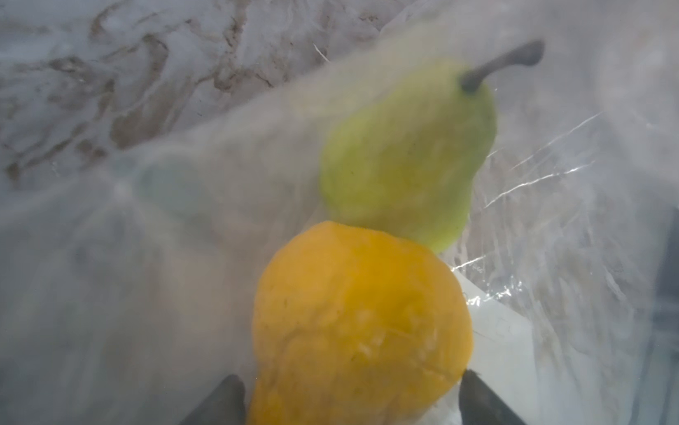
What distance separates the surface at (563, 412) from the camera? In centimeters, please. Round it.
16 cm
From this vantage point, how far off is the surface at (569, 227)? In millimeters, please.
224 mm
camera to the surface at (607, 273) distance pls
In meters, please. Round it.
0.22 m
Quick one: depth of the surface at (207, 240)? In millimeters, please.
123 mm
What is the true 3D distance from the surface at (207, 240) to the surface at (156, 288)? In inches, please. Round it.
1 in
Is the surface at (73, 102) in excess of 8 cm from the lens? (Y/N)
Y
